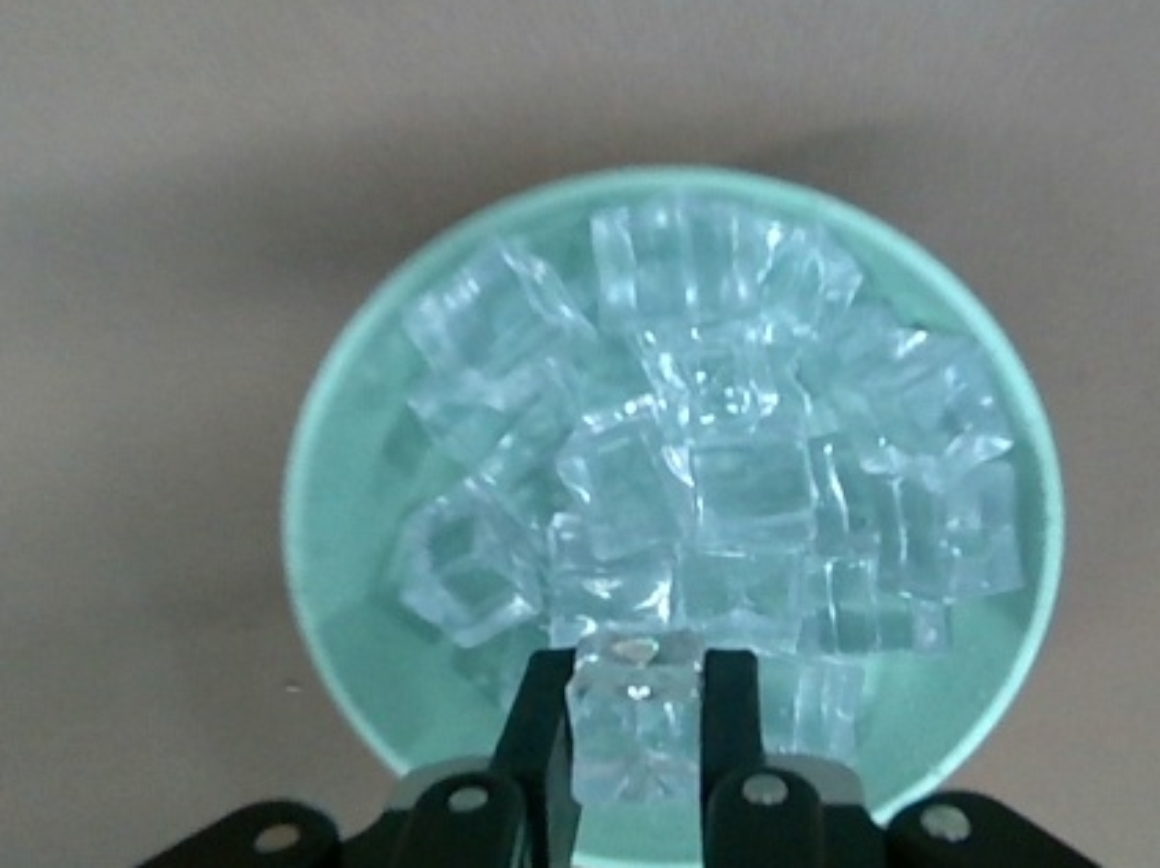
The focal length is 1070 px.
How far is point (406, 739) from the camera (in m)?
0.197
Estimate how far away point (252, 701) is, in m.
0.253
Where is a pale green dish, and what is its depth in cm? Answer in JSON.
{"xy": [359, 469], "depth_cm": 19.2}
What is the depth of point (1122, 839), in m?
0.267
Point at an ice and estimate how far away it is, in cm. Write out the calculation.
Position in the image: (635, 687)
Endpoints: (635, 637), (635, 800)
Size in the image = 800 − 637 = 163 px
Real size ≈ 2.4 cm
Depth = focal length × real size / size in the image = 1070 × 2.4 / 163 = 15.8 cm
